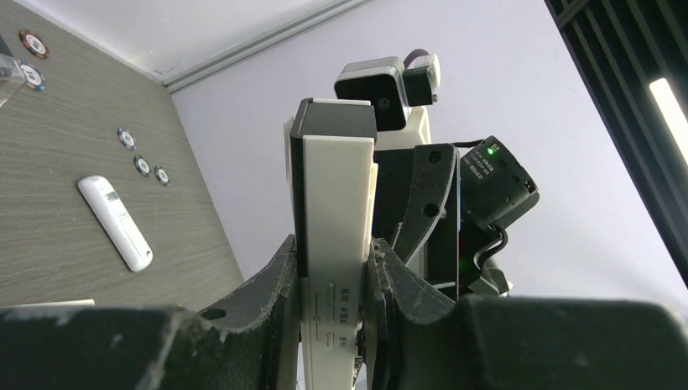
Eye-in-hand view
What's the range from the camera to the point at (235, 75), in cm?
91.4
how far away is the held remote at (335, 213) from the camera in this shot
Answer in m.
0.103
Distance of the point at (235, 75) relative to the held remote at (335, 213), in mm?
909
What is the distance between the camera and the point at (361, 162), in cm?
9.5
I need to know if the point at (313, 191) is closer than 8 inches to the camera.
Yes
